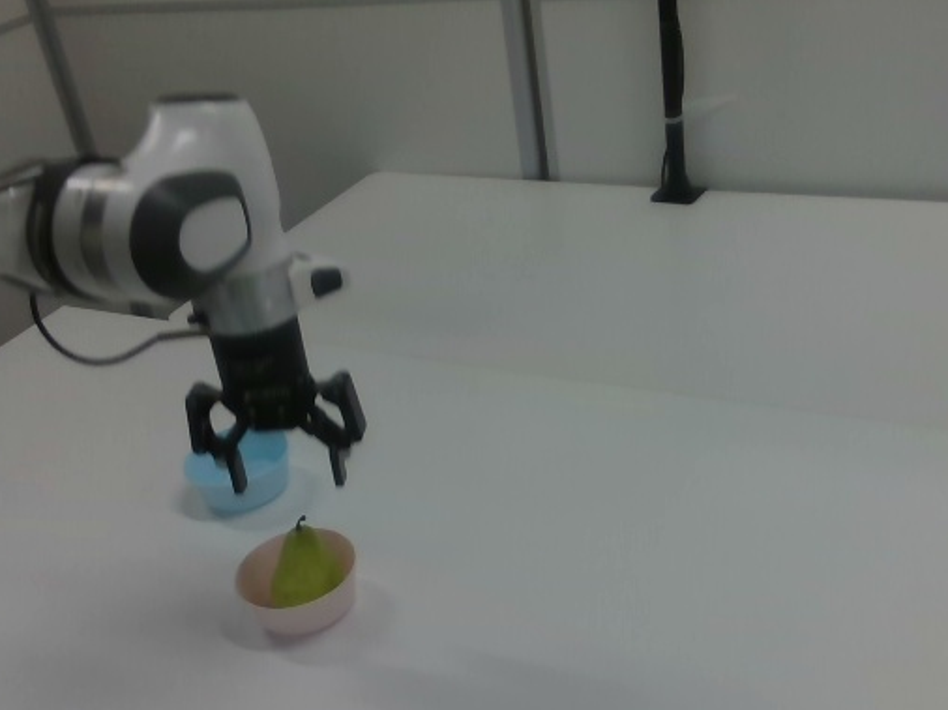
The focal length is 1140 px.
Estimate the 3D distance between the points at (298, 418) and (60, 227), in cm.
25.9
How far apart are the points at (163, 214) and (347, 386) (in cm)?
25.0
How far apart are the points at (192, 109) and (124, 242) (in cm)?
12.3
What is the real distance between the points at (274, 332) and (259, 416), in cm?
8.7
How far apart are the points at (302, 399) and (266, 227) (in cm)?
15.8
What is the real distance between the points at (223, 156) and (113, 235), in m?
0.109
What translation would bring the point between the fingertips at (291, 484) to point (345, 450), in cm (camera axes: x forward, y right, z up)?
-1.7, 5.2, 3.1
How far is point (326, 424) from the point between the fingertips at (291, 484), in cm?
7.0
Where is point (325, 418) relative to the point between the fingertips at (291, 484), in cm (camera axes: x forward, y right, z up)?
-3.0, 3.6, 6.0
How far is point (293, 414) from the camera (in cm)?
98.3
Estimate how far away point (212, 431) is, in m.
1.024
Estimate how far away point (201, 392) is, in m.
0.993
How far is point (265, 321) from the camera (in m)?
0.919
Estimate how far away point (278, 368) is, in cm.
94.7
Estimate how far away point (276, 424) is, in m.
0.996
